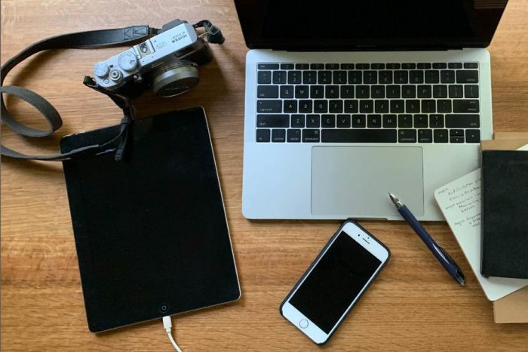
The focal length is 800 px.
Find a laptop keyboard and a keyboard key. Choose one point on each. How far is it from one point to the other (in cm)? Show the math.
Laptop keyboard: pixel (367, 103), depth ≈ 95.0 cm
Keyboard key: pixel (358, 135), depth ≈ 94.6 cm
Offset in the image plane ≈ 4.0 cm
Depth offset = 95.0 - 94.6 = 0.4 cm
Distance = √(offset in the image plane² + depth offset²) = √(4.0² + 0.4²) = 4.0 cm
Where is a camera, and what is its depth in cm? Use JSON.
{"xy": [160, 62], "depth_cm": 93.0}
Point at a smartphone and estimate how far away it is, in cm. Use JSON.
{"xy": [334, 282], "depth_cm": 93.4}
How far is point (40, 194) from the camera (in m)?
0.983
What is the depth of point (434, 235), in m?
0.935
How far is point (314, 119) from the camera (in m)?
0.953
